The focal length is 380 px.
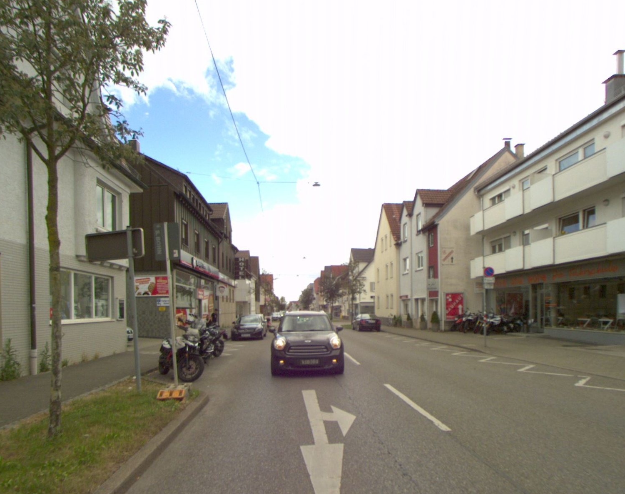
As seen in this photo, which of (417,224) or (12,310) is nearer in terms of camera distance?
(12,310)

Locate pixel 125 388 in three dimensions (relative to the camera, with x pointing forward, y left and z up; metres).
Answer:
(7.72, 4.01, -3.03)

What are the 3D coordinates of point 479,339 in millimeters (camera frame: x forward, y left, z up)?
(18199, -8243, -4616)

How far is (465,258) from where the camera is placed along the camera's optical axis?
25256mm

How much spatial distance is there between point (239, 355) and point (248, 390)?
259 inches

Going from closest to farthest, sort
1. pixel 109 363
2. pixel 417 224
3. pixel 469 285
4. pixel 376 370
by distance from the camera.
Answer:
pixel 376 370, pixel 109 363, pixel 469 285, pixel 417 224

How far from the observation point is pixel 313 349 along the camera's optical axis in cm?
895

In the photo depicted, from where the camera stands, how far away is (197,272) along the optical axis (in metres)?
24.6

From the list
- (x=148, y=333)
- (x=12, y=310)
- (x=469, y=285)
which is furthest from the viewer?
(x=469, y=285)

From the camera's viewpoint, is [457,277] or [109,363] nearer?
[109,363]

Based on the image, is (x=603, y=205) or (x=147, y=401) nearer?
(x=147, y=401)

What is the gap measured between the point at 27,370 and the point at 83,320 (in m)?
3.10

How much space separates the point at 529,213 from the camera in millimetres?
19112

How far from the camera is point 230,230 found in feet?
125

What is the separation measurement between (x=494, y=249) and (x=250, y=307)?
1487 inches

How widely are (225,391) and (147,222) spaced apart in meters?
14.7

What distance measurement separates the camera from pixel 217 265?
31.5 m

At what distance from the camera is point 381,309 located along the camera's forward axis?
40271 mm

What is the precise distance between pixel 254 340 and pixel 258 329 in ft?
4.33

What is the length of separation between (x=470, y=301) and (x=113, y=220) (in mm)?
21194

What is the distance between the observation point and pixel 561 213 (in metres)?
18.2

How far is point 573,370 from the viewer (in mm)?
9696

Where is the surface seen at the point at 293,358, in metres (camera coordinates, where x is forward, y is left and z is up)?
(8.33, 0.44, -2.55)
